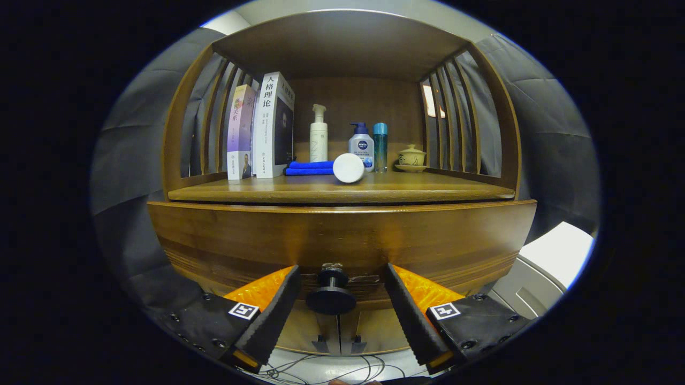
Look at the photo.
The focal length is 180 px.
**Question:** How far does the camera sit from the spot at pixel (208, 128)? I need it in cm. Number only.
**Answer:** 23.7

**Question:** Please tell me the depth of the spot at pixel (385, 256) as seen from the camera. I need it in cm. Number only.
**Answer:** 14.2

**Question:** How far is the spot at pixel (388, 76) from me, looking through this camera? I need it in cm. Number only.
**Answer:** 41.8

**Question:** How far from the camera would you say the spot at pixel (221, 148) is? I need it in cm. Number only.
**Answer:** 29.6

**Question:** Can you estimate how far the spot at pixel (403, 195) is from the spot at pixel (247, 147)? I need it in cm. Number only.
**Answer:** 32.4

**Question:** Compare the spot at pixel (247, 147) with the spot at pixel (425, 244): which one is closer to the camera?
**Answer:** spot at pixel (425, 244)

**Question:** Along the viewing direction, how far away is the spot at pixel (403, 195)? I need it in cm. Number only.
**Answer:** 15.9

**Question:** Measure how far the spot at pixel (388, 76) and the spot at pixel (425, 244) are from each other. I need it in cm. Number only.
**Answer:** 57.6

